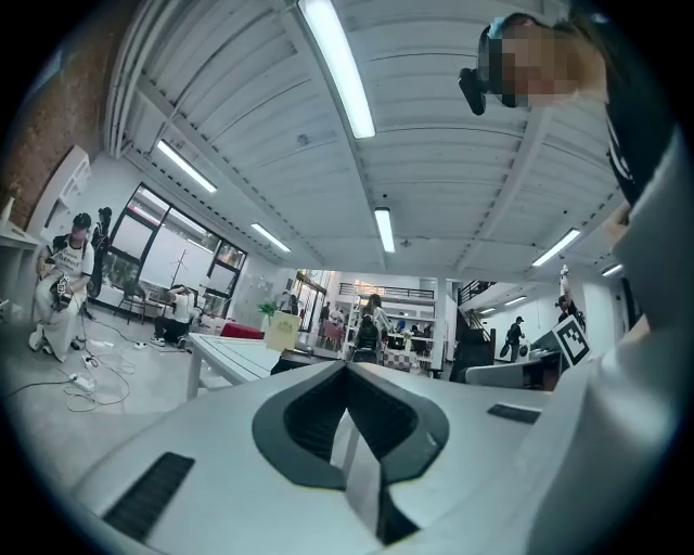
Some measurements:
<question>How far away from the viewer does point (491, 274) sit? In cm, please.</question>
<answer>around 363 cm</answer>
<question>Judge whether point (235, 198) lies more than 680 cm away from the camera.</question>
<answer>no</answer>
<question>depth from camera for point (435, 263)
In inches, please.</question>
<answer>around 162 in</answer>
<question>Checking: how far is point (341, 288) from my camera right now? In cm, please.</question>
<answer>around 522 cm</answer>
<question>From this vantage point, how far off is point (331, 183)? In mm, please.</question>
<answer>around 2312 mm</answer>
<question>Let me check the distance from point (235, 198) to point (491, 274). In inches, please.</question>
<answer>around 257 in</answer>
